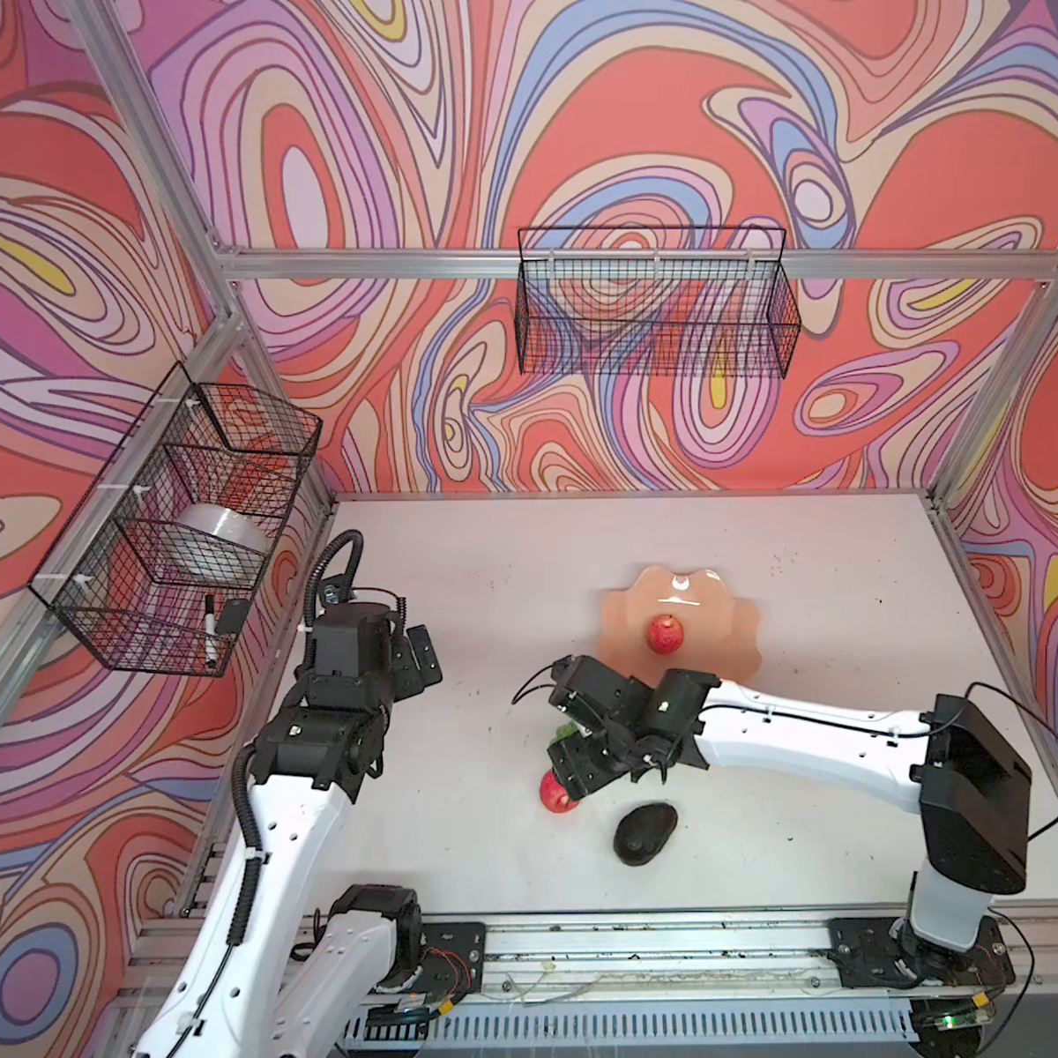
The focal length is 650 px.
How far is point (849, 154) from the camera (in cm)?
85.0
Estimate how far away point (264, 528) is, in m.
0.759
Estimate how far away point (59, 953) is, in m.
0.652
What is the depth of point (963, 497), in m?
1.232
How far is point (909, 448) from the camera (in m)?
1.220
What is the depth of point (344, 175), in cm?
85.0
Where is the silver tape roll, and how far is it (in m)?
(219, 530), 0.751 m
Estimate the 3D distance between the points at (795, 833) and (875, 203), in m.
0.859
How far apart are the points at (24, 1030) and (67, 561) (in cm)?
44.6
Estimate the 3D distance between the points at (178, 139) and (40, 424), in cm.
41.8
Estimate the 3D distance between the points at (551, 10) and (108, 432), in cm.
69.2
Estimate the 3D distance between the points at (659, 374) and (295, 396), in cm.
62.2
